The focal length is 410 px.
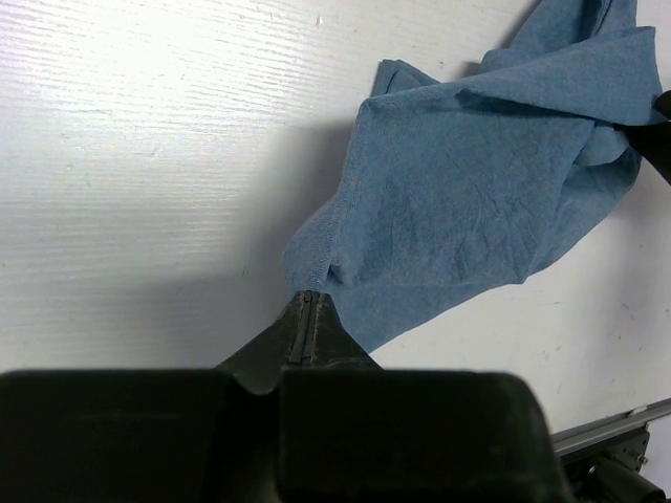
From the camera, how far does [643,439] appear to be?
0.518 metres

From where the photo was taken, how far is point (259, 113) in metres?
0.235

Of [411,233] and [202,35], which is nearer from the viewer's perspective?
[202,35]

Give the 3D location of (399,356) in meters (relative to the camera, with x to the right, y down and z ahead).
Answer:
(0.057, 0.080, 0.326)

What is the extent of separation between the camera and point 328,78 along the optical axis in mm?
245

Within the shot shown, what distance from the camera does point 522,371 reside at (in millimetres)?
395

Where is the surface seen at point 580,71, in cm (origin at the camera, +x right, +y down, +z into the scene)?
(15.0, -10.9, 24.1)

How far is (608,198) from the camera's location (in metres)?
0.327

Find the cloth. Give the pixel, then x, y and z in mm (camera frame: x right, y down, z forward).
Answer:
[482,189], at (99, -42, 261)

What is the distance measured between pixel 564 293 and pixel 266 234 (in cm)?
30.1

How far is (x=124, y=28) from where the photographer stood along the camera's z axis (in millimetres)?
199

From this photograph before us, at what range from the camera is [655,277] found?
0.449 metres

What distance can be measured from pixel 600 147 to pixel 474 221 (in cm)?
10.7

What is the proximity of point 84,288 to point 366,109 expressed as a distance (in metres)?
0.178

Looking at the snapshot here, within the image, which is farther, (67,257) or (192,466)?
(67,257)

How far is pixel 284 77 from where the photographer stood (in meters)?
0.235

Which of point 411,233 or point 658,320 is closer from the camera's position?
point 411,233

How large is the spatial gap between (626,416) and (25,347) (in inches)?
24.48
